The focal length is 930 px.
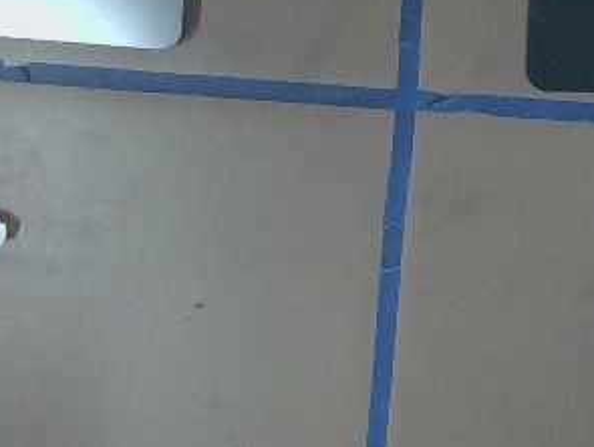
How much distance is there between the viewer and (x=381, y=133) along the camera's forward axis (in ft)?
1.46

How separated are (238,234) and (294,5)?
115 mm

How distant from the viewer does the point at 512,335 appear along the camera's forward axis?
0.47 m

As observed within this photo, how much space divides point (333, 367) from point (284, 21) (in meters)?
0.17

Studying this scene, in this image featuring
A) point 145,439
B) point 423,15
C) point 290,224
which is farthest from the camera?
point 145,439

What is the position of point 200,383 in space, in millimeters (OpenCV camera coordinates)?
(-48, 80, 483)

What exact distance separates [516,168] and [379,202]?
0.07 metres

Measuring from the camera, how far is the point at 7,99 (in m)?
0.45

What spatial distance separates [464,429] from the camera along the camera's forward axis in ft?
1.57

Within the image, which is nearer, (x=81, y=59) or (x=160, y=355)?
(x=81, y=59)

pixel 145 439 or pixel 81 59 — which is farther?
pixel 145 439

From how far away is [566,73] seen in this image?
429mm

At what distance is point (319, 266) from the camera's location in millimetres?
463

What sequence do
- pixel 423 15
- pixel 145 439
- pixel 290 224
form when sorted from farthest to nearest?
pixel 145 439 → pixel 290 224 → pixel 423 15

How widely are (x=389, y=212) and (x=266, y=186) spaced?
6.1 centimetres

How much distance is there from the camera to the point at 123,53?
44.2 centimetres

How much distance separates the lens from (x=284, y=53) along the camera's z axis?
43.7 centimetres

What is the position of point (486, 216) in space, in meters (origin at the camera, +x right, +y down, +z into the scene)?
(0.092, -0.003, 0.450)

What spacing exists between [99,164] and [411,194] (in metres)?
0.15

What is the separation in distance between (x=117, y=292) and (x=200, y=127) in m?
0.09

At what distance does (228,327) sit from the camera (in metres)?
0.47

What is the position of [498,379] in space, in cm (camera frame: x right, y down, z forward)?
(10.2, 7.9, 47.1)

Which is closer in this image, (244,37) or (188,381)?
(244,37)
